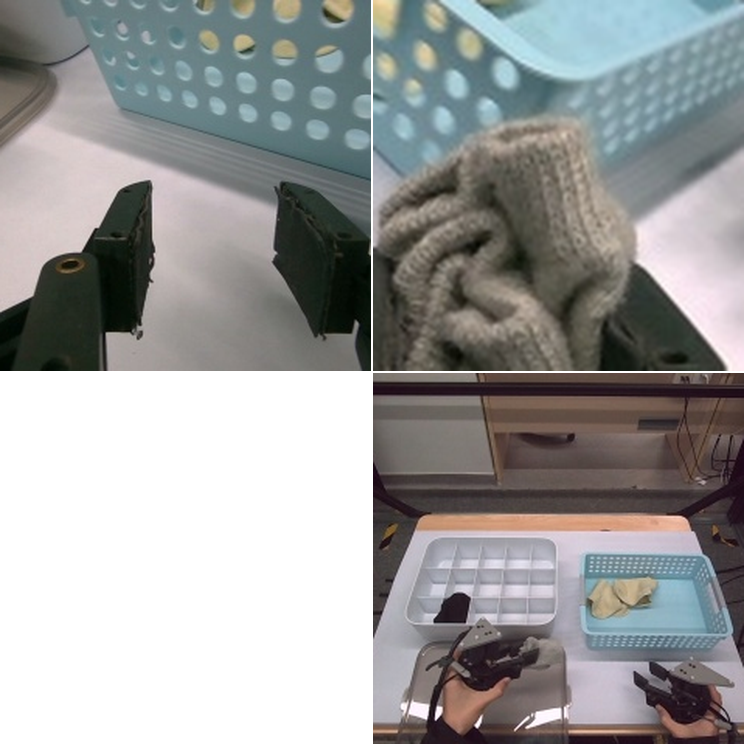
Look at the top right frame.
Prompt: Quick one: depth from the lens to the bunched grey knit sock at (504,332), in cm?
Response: 8.2

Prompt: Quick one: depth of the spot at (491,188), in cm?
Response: 9.3

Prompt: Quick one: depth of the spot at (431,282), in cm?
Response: 9.2

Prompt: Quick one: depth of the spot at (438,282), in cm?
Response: 9.1

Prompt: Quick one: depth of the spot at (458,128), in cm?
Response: 23.9

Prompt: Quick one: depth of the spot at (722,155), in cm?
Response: 36.9

